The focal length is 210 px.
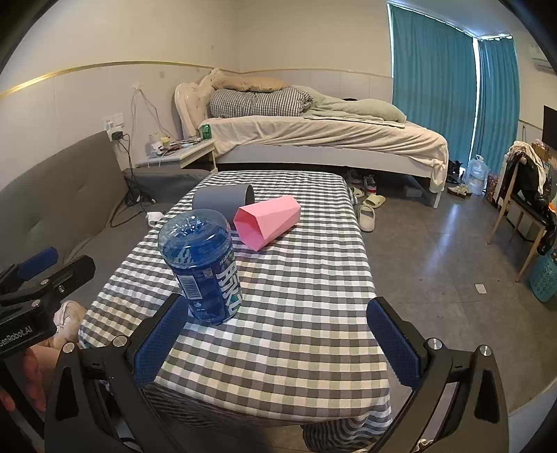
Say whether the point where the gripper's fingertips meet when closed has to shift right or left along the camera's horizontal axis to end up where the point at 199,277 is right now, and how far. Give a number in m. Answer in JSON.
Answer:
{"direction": "left", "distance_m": 0.070}

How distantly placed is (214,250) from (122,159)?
127.3cm

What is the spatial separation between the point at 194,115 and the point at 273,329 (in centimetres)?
178.2

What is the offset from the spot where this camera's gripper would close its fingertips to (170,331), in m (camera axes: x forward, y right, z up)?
(-0.048, -0.050, -0.008)

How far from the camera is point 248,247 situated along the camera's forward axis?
1.089 feet

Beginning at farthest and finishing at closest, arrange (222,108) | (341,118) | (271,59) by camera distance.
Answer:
(271,59)
(222,108)
(341,118)

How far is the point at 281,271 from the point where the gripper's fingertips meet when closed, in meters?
0.157

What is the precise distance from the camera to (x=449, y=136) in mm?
2200

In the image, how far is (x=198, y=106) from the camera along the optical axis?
4.861 ft

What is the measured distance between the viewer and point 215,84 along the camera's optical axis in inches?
65.23

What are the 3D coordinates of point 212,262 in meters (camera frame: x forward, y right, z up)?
(0.177, -0.056, -0.024)

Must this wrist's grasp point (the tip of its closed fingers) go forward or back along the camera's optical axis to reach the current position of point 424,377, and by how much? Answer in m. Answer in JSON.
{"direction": "back", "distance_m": 0.084}

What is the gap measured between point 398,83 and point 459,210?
1.933m

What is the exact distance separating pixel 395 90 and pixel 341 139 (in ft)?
6.180

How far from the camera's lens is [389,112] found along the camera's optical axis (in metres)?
1.600

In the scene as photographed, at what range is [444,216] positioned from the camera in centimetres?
134.1

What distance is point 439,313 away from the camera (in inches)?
27.66

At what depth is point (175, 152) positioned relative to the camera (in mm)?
1148

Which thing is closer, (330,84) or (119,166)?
(119,166)

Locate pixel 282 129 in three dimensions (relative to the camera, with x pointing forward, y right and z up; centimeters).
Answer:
(141.7, 3.0, 75.4)

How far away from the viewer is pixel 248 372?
0.172 meters

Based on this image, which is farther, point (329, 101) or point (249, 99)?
point (329, 101)

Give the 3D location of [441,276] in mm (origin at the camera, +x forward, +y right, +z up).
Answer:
(871, 859, -221)

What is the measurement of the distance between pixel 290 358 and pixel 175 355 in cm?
12.0

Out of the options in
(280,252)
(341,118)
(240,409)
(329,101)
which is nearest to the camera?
(240,409)

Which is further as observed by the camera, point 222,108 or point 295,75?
point 295,75

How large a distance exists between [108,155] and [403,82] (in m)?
3.297
